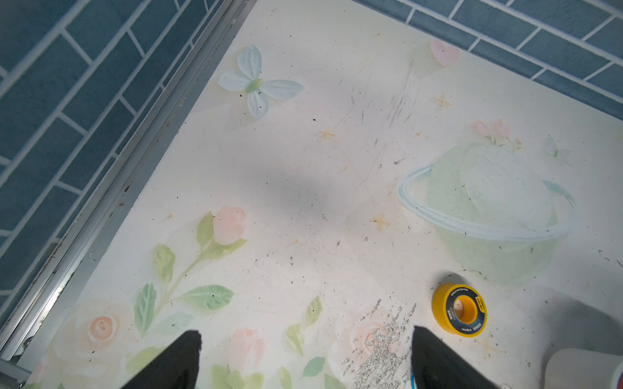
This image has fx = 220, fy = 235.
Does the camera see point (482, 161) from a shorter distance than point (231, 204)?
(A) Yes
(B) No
B
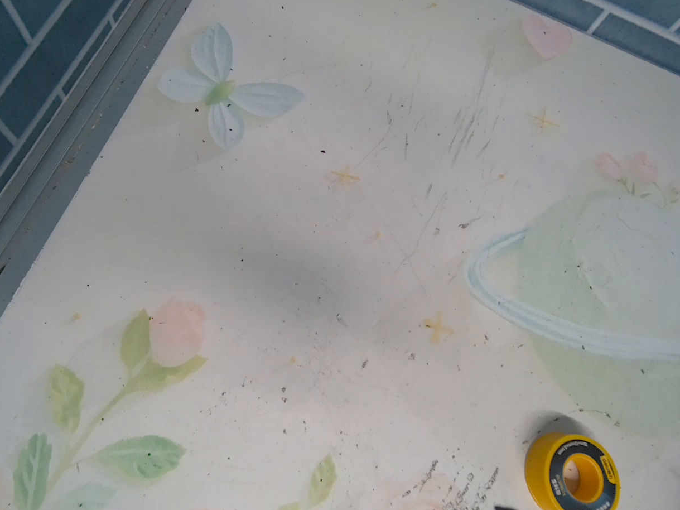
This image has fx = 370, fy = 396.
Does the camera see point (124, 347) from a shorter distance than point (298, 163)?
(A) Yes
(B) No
A
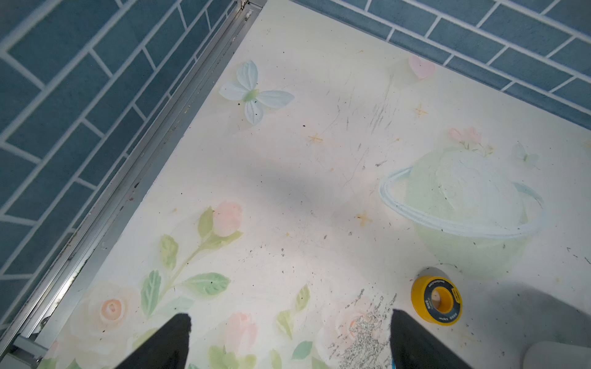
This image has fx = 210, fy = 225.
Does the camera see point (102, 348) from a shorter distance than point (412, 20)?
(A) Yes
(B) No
A
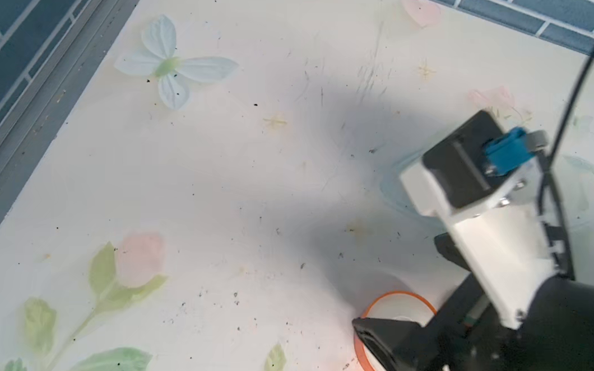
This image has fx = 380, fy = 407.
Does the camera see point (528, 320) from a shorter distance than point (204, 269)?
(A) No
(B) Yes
B
